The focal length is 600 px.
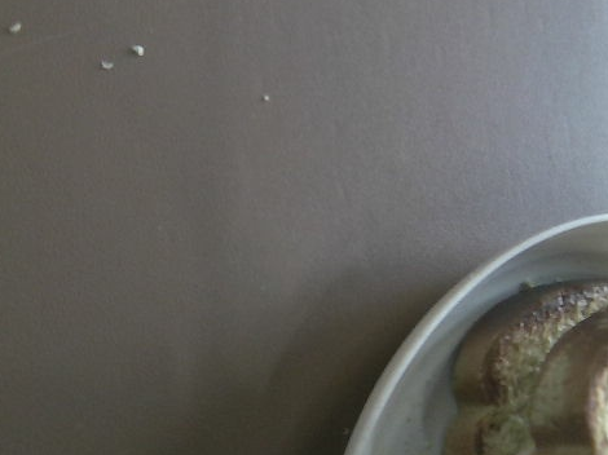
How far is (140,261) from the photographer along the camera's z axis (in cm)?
15.1

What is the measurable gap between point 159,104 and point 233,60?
2.4 cm

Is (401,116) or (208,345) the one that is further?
(401,116)

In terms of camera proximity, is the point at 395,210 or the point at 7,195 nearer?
the point at 7,195

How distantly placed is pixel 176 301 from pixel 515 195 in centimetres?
11.2

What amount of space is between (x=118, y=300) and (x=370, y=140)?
8.3 centimetres

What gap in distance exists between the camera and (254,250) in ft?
0.530

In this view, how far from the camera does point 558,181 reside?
20.1cm

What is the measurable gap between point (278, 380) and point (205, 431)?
0.076 feet

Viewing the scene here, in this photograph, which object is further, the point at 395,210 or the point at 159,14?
the point at 395,210

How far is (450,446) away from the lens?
0.546 feet

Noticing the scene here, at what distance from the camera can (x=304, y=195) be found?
168mm

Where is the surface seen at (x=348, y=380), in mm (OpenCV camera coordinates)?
(13, 44, 170)

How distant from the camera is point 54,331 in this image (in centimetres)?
14.3

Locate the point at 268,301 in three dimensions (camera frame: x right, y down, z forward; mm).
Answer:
(-10, 20, 162)

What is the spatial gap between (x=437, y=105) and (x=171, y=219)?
8.8cm

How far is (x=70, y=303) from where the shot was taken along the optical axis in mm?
144

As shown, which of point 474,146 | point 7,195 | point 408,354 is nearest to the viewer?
point 7,195

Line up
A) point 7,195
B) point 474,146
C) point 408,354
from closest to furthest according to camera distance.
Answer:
point 7,195, point 408,354, point 474,146

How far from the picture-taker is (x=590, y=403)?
5.27 inches

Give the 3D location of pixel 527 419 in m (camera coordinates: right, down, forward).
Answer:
(0.056, 0.049, 0.151)

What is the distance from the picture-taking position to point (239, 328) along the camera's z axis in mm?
159

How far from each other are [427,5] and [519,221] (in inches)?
2.90
